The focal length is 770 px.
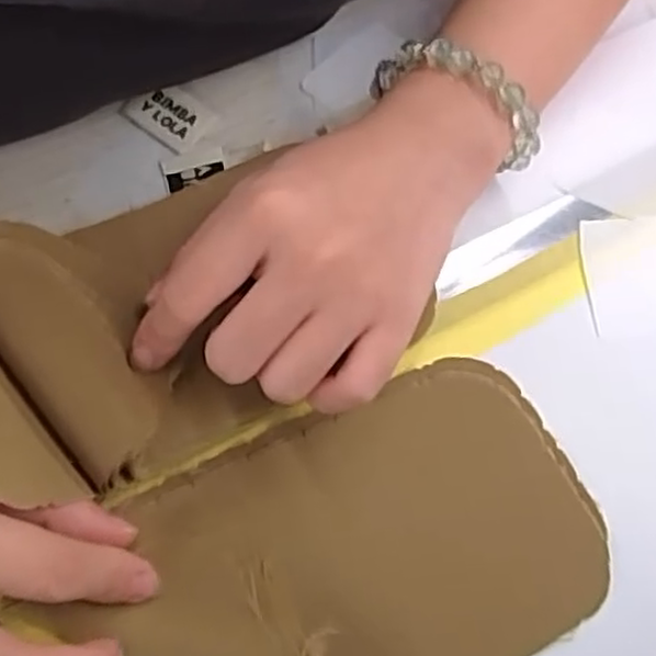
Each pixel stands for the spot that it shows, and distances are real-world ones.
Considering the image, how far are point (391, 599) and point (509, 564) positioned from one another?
4.2cm

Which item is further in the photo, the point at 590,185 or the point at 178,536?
the point at 590,185

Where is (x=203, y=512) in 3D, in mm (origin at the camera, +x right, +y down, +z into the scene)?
(-42, 62, 262)

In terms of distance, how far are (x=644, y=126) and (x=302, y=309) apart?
0.620 ft

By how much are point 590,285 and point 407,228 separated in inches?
3.59

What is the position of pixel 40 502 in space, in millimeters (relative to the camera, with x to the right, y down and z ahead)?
(-88, 54, 236)

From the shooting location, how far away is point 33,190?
326mm

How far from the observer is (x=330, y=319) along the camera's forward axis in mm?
243

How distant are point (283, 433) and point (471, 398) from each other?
69mm

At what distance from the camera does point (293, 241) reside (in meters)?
0.233

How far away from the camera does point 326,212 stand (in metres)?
0.238

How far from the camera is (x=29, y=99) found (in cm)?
31.0

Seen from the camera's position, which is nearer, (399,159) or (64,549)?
(64,549)

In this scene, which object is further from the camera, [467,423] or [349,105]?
[349,105]

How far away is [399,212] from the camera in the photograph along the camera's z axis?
0.833ft

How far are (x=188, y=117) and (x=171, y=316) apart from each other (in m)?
0.135

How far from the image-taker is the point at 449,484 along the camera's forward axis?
0.271 m

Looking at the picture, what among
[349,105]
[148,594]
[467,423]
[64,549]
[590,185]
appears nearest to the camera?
[64,549]

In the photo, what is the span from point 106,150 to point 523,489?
22.2 cm

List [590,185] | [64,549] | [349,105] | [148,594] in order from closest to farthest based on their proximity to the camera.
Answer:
[64,549]
[148,594]
[590,185]
[349,105]

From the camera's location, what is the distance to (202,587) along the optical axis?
251 millimetres

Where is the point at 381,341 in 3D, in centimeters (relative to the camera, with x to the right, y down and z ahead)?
(1.7, 0.4, 24.8)

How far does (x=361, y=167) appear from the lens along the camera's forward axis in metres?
0.252
